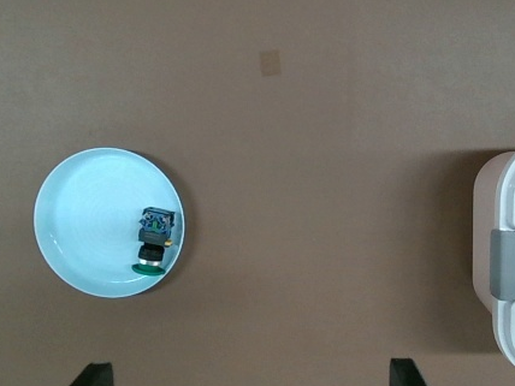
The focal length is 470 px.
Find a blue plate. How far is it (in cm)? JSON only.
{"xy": [94, 196], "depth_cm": 57.8}
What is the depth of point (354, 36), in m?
0.550
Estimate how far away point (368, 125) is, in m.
0.560
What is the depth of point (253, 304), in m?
0.588
